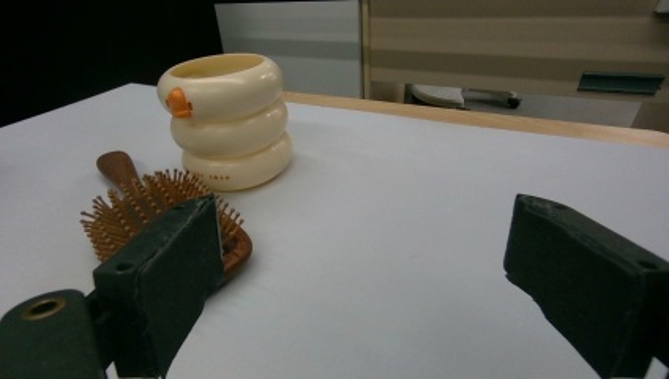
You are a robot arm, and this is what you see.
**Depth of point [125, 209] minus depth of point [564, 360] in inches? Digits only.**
2.6

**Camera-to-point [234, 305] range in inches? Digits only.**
8.0

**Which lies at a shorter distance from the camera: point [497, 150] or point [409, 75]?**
point [497, 150]

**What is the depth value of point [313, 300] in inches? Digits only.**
8.0

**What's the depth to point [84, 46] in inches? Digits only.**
49.2

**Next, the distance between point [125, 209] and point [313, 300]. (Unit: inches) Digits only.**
5.6

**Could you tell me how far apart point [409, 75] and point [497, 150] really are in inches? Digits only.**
46.8

